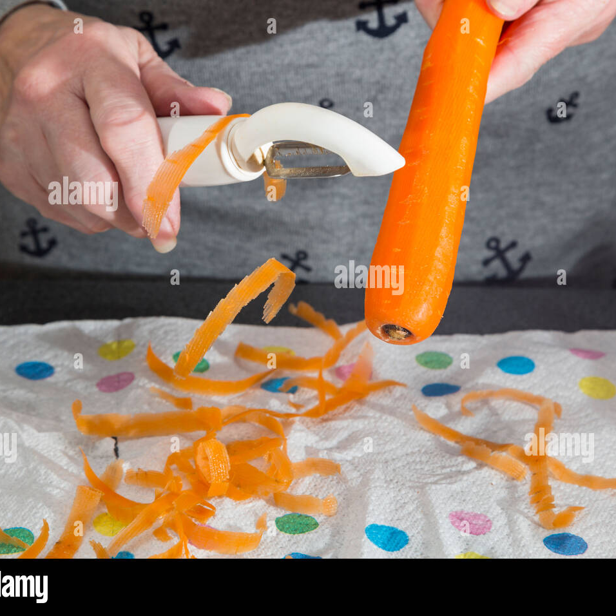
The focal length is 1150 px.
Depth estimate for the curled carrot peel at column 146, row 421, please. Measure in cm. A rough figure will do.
54
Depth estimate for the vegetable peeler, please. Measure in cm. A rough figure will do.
47
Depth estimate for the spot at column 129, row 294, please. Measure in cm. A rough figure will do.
67
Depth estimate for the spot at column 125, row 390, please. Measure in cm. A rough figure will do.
57
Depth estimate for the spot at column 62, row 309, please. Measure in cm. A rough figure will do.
66
